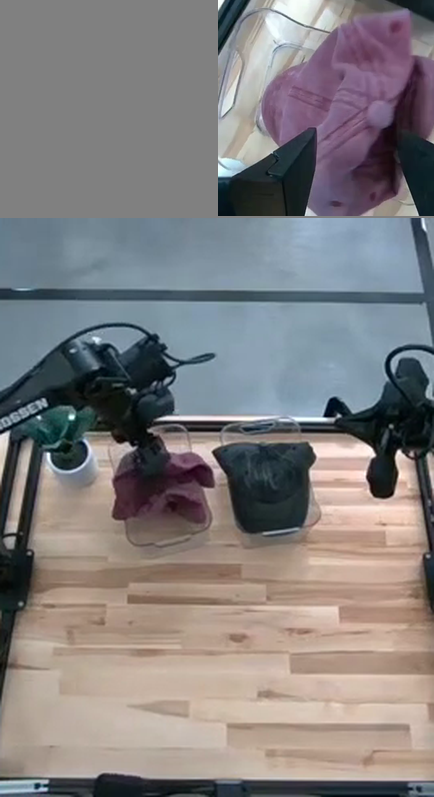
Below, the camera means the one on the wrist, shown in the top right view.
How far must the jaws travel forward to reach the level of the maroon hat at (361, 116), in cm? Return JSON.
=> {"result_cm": 3.2}
